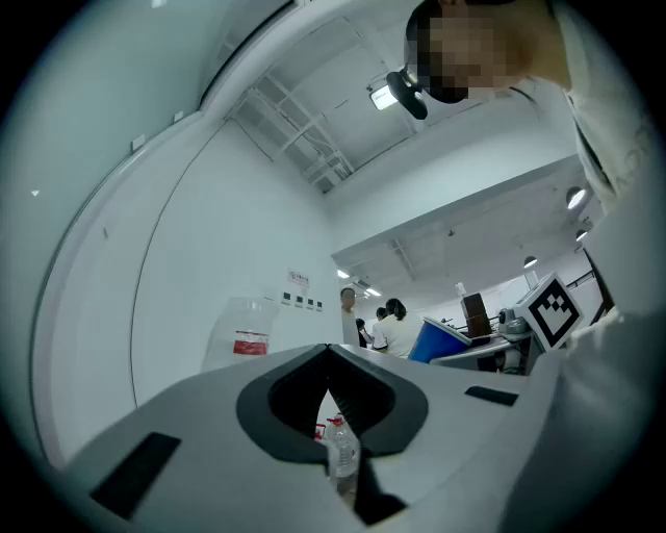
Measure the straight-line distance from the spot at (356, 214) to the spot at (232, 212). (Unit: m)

1.53 meters

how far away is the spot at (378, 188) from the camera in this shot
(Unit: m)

1.97 meters

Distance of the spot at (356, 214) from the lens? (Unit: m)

2.07 meters

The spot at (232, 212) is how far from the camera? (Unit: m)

1.03 meters

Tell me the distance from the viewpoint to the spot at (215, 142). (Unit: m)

0.98 meters

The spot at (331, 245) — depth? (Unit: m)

2.19 meters

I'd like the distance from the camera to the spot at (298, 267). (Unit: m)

1.48 meters

